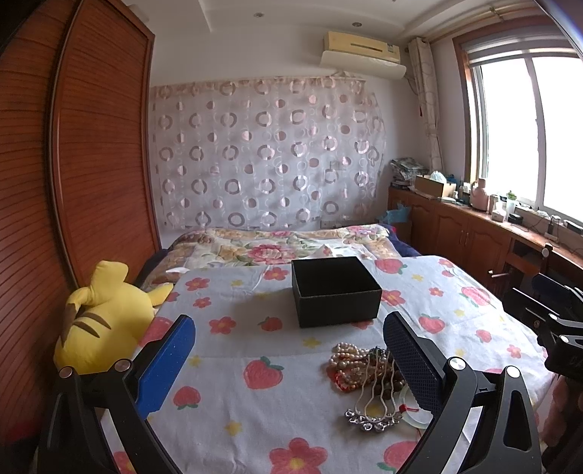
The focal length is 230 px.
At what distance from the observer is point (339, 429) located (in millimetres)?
174

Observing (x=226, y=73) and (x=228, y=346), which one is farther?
(x=226, y=73)

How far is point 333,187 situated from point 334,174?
5.38 inches

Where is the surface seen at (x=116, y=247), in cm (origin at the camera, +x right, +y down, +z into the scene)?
(-77.3, 3.6, 81.7)

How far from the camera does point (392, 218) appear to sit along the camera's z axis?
1919mm

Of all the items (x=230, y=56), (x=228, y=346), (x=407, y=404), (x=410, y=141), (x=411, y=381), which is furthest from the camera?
(x=410, y=141)

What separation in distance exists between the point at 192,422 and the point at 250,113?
2.215m

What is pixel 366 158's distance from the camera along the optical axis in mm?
2159

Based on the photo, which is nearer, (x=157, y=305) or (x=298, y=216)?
(x=157, y=305)

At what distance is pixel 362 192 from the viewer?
2.263 metres

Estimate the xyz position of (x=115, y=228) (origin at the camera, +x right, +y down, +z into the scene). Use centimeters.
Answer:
(-77.4, -4.9, 81.1)

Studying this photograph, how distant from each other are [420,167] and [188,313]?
7.929 feet

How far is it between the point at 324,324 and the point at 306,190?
1.980 metres

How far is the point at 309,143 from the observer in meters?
2.076

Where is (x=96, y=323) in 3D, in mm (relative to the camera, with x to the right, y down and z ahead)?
(-496, 211, 407)

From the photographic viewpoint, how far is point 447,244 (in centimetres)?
149.9

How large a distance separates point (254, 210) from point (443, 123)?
2119 mm

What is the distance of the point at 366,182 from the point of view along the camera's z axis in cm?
223.9

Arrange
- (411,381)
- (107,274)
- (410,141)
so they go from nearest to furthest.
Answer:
(411,381) → (107,274) → (410,141)

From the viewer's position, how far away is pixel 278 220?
2.285 m

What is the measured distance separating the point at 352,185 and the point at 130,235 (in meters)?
1.961

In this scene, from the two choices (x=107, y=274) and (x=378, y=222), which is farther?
(x=378, y=222)

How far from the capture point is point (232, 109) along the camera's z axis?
1880 mm
